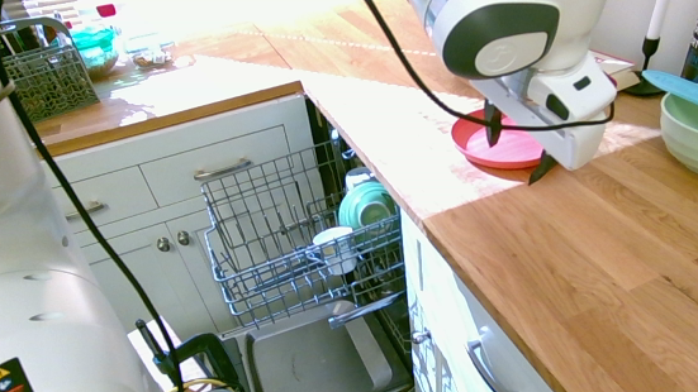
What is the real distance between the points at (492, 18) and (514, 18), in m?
0.021
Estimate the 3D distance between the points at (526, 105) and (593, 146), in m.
0.094
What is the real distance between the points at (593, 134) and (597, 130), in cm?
0.6
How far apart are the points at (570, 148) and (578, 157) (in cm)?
1.4
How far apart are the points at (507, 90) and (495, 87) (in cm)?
2.2
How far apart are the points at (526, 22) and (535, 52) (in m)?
0.040
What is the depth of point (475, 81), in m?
0.671
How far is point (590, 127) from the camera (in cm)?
54.9
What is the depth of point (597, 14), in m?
0.478
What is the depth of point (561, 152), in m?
0.597
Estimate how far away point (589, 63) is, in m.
0.539
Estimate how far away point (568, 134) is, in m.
0.571
